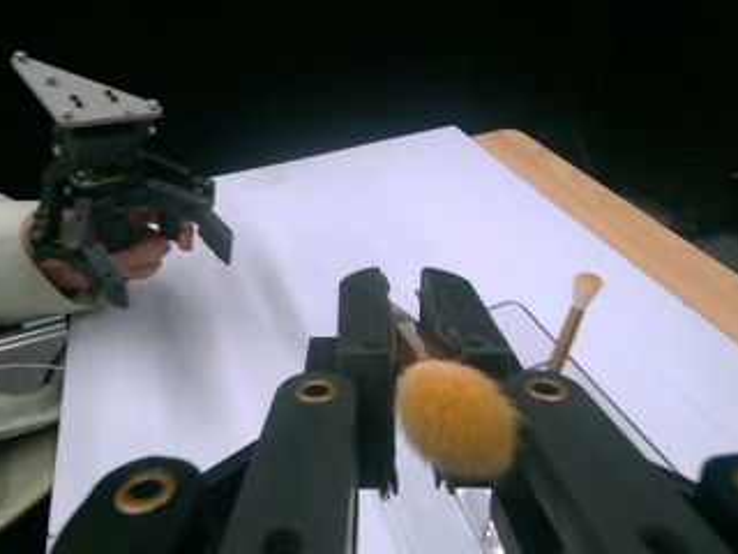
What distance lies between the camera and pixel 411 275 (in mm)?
470

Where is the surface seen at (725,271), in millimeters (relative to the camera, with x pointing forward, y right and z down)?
(487, 344, -5)

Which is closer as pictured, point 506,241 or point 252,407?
point 252,407

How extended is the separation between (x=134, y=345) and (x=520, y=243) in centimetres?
36.6

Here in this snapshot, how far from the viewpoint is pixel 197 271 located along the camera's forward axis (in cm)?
48.5

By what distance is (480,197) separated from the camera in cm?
56.7

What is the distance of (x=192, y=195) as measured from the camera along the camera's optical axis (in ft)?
1.175

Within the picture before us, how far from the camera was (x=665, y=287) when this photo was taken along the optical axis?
1.547ft

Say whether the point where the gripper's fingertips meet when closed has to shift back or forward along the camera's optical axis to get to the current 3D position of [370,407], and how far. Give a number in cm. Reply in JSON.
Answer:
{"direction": "back", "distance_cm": 3.1}

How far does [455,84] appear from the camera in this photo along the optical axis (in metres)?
1.243

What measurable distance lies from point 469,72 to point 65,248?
1144 millimetres

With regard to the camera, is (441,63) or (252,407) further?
(441,63)

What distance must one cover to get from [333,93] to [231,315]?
792mm

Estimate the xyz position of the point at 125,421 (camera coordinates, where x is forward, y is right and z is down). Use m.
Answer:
(0.358, -0.176, 0.105)

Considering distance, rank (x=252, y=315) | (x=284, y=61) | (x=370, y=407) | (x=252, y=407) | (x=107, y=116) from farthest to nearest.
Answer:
(x=284, y=61), (x=252, y=315), (x=252, y=407), (x=107, y=116), (x=370, y=407)

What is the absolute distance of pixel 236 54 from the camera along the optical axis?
0.954 meters

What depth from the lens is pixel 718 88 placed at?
1326 mm

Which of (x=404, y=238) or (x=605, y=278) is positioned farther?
(x=404, y=238)

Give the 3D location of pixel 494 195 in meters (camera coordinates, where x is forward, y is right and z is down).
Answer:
(0.568, 0.142, -0.092)

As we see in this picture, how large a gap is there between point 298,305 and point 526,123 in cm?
121.2

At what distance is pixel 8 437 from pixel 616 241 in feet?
1.921

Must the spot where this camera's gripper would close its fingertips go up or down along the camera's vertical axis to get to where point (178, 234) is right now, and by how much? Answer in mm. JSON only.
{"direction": "up", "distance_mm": 41}

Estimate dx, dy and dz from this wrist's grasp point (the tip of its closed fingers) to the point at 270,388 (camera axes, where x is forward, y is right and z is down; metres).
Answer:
(0.265, -0.081, 0.078)

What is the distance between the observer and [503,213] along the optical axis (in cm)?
53.9

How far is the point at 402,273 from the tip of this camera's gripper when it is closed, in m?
0.361

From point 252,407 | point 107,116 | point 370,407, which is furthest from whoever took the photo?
point 252,407
